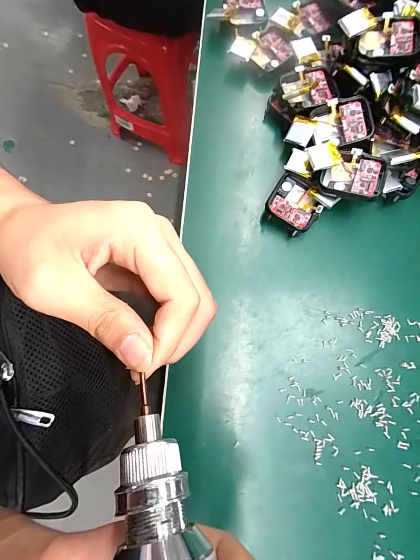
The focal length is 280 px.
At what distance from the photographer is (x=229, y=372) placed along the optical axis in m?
0.196

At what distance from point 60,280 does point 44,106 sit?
4.351 ft

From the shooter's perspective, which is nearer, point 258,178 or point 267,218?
point 267,218

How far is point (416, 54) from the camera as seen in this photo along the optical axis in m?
0.200

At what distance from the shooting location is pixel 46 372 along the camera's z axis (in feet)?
0.793

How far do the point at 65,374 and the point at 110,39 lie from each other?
809 mm

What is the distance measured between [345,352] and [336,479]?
0.081 metres

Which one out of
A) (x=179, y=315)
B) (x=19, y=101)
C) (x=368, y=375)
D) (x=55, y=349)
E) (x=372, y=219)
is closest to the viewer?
(x=179, y=315)

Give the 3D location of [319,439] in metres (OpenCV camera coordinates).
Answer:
(0.073, 0.106, 0.186)

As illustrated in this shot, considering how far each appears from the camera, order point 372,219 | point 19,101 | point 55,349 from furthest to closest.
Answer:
point 19,101 → point 55,349 → point 372,219

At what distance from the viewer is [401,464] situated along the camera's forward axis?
183 mm

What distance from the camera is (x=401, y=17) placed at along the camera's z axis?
210 mm

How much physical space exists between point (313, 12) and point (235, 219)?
0.207 meters

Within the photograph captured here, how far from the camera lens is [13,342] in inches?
9.10

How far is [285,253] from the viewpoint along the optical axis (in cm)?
21.3

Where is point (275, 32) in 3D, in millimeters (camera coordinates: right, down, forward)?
(57, -215, 243)

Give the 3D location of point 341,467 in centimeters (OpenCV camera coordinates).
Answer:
(8.5, 12.2, 18.3)

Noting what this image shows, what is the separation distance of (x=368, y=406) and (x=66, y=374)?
24.5 centimetres

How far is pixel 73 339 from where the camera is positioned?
262 millimetres

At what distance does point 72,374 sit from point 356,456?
23.4cm

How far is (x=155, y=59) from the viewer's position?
703mm

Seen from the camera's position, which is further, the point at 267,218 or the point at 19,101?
the point at 19,101

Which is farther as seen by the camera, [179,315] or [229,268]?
[229,268]
